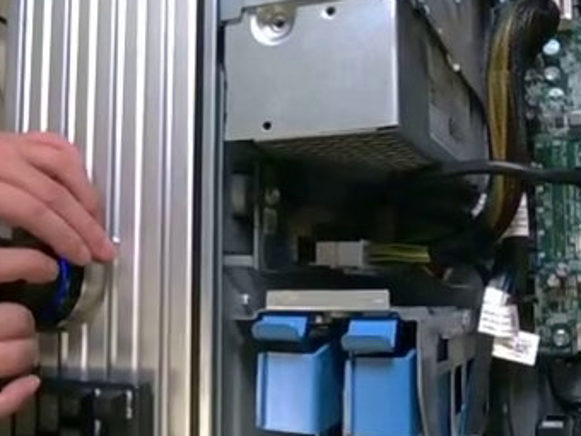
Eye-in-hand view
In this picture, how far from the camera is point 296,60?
About 22.9 centimetres
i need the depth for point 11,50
About 52.8 centimetres
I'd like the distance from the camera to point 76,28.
About 50.7 centimetres
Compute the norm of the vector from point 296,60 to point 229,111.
About 2.9 centimetres
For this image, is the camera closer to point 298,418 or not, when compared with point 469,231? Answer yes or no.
Yes
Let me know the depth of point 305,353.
About 22.9 centimetres
